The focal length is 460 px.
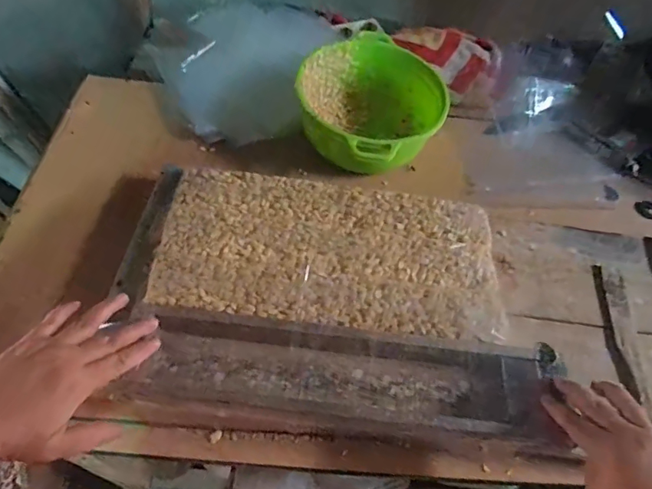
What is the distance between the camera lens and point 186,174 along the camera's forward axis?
21.91 inches

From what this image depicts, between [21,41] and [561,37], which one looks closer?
[561,37]

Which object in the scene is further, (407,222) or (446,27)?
(446,27)

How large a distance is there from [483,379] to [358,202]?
0.239 metres

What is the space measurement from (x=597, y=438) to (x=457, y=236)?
245 millimetres

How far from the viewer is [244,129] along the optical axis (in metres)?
0.682

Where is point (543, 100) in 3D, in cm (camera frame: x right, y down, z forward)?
(35.5, -23.6, 74.9)

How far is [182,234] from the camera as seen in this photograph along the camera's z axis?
500mm

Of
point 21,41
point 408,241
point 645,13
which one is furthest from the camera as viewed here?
point 21,41

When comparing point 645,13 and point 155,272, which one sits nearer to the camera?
point 155,272

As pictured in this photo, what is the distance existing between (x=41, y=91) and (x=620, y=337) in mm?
1238

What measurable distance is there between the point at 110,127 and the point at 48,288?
0.909 ft

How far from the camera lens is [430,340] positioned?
0.456 metres

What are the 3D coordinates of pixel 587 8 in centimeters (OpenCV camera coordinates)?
(45.8, -41.4, 80.4)

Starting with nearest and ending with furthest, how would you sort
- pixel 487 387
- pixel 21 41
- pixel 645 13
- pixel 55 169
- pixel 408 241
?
pixel 487 387 → pixel 408 241 → pixel 55 169 → pixel 645 13 → pixel 21 41

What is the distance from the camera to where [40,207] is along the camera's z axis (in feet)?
1.960

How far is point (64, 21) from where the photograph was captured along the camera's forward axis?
1014 mm

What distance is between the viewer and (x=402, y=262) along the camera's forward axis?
50.6 centimetres

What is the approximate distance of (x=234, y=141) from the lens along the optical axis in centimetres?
68.1

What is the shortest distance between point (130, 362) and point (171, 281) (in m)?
0.093

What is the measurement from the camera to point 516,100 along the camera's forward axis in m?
0.748

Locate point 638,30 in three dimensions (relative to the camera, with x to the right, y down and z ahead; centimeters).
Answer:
(54.6, -37.5, 80.1)

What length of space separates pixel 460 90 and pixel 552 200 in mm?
253
